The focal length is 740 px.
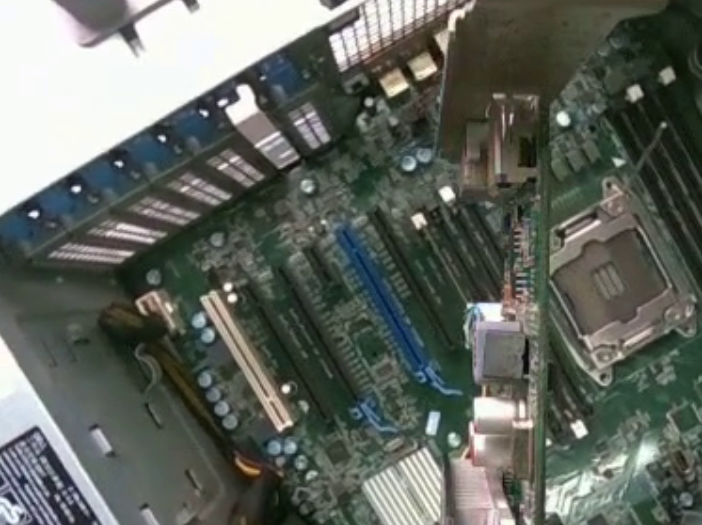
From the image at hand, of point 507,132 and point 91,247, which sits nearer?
point 507,132

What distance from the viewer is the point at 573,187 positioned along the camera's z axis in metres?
0.414

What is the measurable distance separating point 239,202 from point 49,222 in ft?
0.411

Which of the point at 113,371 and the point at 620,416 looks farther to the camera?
the point at 620,416

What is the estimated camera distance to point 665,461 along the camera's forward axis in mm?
403

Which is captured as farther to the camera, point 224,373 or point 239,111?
point 224,373

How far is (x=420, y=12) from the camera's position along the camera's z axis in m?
0.368

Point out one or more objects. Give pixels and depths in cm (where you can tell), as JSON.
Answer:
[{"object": "motherboard", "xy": [684, 375], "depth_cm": 40.4}, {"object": "gpu", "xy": [527, 394]}]

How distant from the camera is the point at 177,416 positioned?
39.8 centimetres

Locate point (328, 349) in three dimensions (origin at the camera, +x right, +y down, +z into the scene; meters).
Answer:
(-0.012, 0.048, 0.415)

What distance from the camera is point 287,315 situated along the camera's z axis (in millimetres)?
425

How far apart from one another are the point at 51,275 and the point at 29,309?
0.131ft

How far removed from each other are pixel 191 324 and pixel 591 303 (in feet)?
0.742

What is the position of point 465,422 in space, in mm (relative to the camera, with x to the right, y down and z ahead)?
(65, 91, 413)

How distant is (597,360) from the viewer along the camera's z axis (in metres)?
0.406

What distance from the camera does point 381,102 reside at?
0.425m

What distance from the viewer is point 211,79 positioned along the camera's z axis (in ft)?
0.918

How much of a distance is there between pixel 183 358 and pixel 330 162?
0.454ft
